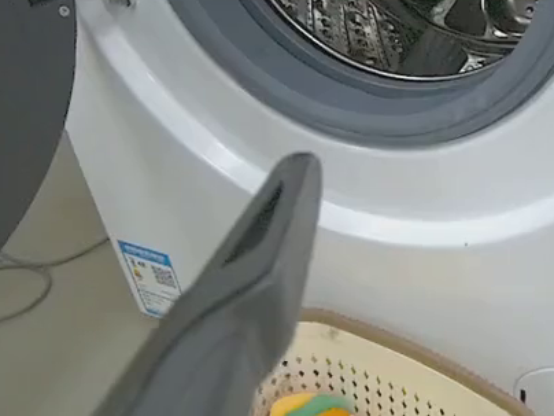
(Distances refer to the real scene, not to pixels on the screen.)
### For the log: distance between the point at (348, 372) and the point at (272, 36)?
301 mm

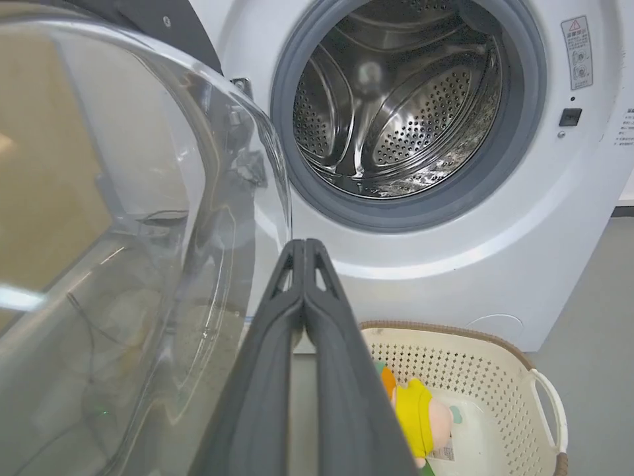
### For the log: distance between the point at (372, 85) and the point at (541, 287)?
528 mm

